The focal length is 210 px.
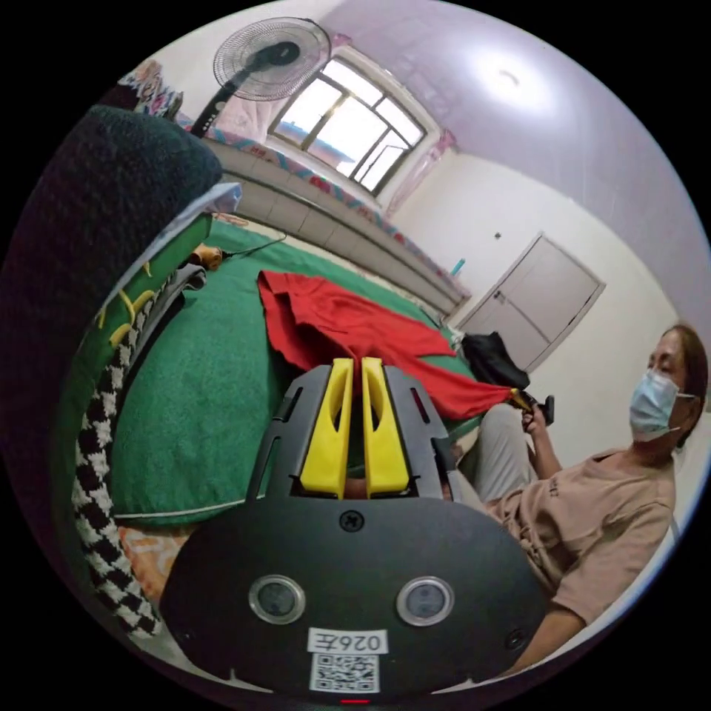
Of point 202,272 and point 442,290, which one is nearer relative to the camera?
point 202,272

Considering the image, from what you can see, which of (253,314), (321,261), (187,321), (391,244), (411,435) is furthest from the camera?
(391,244)

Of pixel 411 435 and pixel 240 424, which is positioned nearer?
pixel 411 435

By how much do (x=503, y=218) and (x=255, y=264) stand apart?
3486mm

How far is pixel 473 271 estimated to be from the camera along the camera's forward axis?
2583mm

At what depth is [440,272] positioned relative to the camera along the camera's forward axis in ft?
6.813

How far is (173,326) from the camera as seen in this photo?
0.223m

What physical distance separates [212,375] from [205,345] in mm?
54

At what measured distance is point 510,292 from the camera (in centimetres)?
221.7

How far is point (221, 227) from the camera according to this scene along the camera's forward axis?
47.2 centimetres

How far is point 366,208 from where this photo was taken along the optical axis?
48.12 inches

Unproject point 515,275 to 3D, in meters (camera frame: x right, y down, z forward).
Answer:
(2.068, -1.132, 2.153)

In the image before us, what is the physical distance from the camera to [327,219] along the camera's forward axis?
120.6cm

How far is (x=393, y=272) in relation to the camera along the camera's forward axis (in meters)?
1.821

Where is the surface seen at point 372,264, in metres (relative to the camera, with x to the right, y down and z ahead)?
(0.125, -0.825, 1.664)

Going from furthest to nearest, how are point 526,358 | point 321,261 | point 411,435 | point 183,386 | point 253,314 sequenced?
1. point 526,358
2. point 321,261
3. point 253,314
4. point 183,386
5. point 411,435

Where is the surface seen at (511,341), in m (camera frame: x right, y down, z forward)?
(1.950, -0.266, 2.234)

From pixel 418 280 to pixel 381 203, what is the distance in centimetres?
215.5

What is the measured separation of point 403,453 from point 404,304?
104.7 cm

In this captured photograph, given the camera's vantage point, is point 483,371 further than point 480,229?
No

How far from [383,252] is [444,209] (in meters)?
2.441

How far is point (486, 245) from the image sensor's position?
2414mm

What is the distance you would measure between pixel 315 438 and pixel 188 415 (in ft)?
0.624
